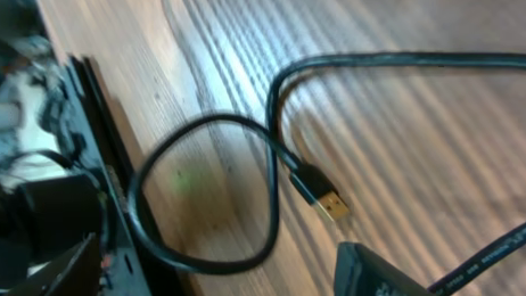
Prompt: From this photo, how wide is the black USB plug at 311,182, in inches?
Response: 0.6

